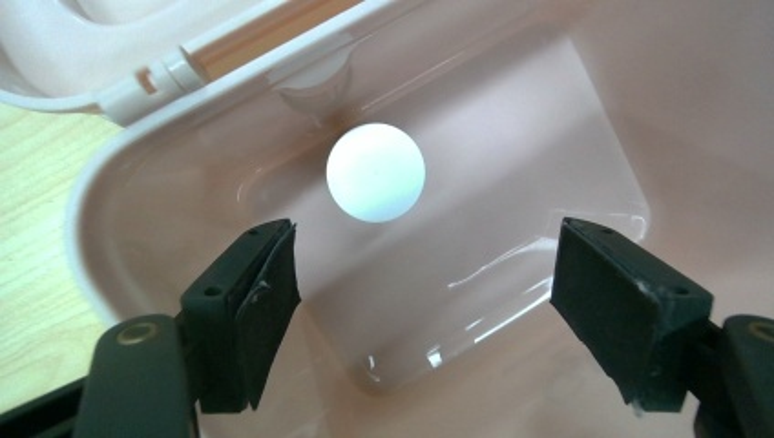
What depth would a depth sensor at the camera report for the round white cap at pixel 375,170? Round it. Reply in plain English.

Looks like 16 cm.

Confirm or deny: the round white cap at pixel 375,170 is wider than 1.8 cm.

Yes

